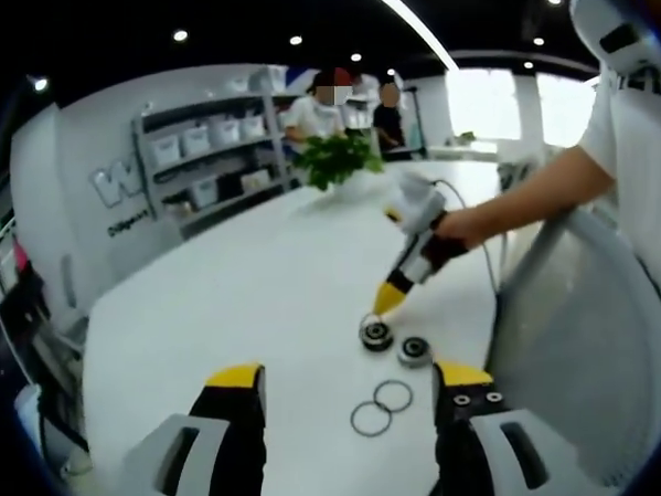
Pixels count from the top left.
Compare the spot at pixel (400, 430) with the spot at pixel (499, 118): which one is closer to the camera? The spot at pixel (400, 430)
From the camera, how far is the spot at pixel (438, 67)? Give it in centimeters. 352 cm
What depth would a depth sensor at the camera report for the spot at pixel (244, 186)? Give it in centimeters. 235 cm
From where this photo was taken, how far away is the spot at pixel (452, 173)? Give it in centimeters. 120 cm
What is the direct line distance between the spot at pixel (400, 430) and the spot at pixel (519, 326)? Give it in centimeters. 22 cm
Find the distance between the spot at pixel (499, 118) and the spot at pixel (452, 173). Give it in centimeters. 397 cm
Which is the far one, the spot at pixel (317, 265) or the spot at pixel (519, 326)? The spot at pixel (317, 265)
